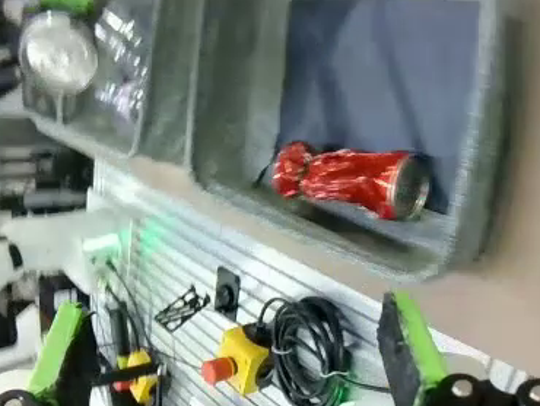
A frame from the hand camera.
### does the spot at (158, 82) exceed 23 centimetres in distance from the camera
Yes

